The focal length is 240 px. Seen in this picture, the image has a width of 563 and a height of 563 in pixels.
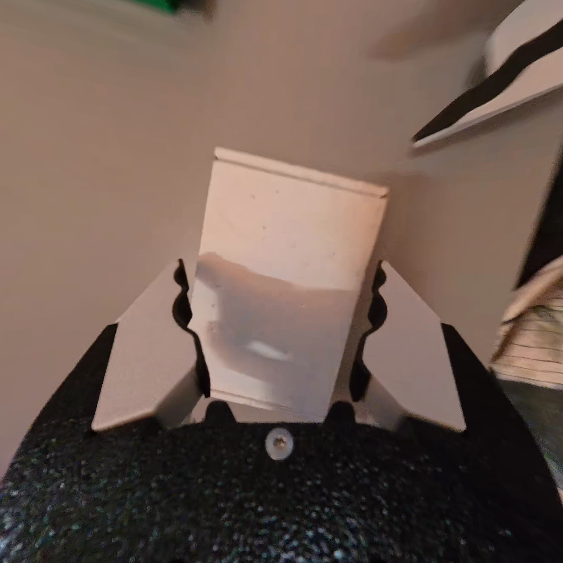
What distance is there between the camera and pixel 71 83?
189 millimetres

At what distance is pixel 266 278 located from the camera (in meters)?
0.15

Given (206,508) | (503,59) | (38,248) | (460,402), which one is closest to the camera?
(206,508)

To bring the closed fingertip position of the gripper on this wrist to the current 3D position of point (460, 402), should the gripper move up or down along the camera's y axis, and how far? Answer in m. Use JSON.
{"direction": "down", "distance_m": 0.046}

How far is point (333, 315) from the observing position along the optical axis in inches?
5.86

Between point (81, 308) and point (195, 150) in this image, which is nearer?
point (195, 150)

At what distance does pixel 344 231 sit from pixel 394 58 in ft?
0.47

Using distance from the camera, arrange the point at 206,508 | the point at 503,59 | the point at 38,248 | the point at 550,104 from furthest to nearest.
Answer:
the point at 38,248 → the point at 550,104 → the point at 503,59 → the point at 206,508

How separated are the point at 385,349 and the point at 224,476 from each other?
0.184ft

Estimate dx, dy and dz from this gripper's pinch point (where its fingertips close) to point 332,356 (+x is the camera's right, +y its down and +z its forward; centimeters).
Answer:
(3.3, 6.3, 0.0)

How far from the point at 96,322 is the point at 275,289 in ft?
0.60

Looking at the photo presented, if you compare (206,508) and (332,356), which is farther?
(332,356)

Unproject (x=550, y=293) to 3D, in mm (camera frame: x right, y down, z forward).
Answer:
(253, 12, 222)

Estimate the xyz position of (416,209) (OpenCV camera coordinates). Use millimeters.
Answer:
(107, -57, 187)

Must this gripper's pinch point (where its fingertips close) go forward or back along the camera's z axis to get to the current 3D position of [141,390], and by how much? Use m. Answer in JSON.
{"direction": "back", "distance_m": 0.089}

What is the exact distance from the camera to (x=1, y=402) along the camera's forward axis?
0.23 m

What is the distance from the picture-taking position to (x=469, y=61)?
16.9 cm

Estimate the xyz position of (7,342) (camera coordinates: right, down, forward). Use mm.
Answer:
(-260, 58, 224)

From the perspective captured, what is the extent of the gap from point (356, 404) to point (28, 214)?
334 mm

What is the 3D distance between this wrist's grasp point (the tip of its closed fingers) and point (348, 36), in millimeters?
172

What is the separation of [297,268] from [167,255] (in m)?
0.12

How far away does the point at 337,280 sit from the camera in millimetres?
145

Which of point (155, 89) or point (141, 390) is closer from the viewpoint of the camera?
point (141, 390)

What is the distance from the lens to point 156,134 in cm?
19.1

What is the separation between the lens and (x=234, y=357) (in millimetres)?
156

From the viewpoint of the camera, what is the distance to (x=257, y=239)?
0.473 ft

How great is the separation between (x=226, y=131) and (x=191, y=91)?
4.0 centimetres
